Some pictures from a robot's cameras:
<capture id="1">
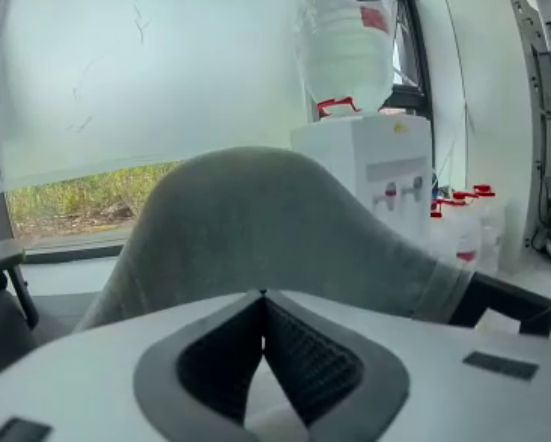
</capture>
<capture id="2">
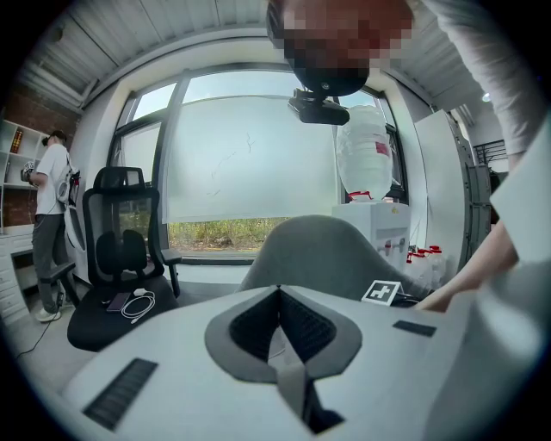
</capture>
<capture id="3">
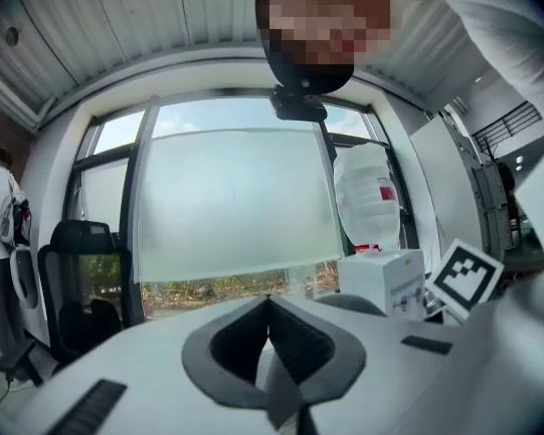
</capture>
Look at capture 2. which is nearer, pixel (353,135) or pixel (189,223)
Pixel (353,135).
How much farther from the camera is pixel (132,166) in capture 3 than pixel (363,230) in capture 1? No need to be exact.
613 mm.
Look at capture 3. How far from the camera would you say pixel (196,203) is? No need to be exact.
1054 mm.
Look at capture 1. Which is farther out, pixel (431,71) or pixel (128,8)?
Pixel (431,71).
